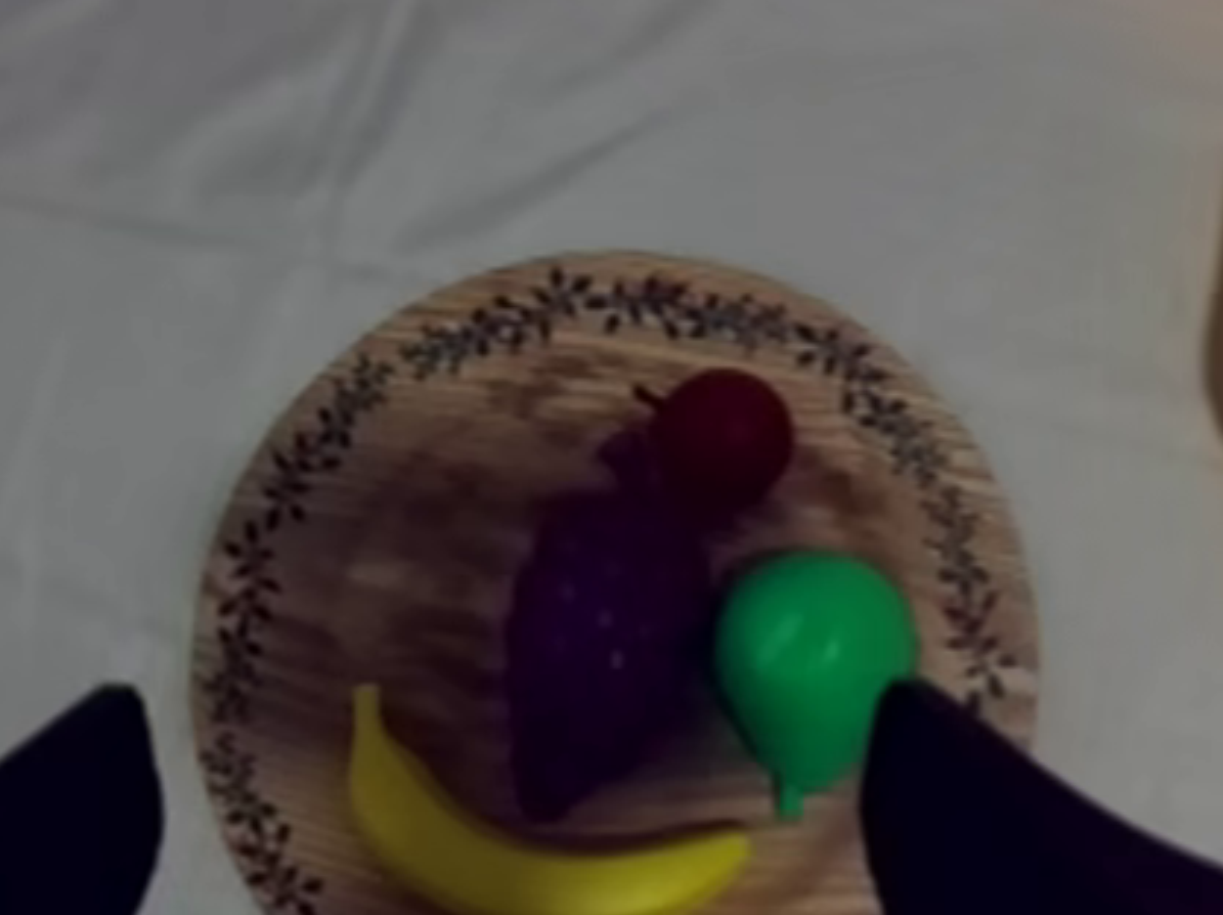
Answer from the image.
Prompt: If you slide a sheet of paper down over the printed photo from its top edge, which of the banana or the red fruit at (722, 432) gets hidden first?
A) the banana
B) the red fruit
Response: B

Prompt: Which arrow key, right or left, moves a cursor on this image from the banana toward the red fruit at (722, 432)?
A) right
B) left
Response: A

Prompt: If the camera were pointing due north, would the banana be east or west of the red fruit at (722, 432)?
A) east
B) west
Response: B

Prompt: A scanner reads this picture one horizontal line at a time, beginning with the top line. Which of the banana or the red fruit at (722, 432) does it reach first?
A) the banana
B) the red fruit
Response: B

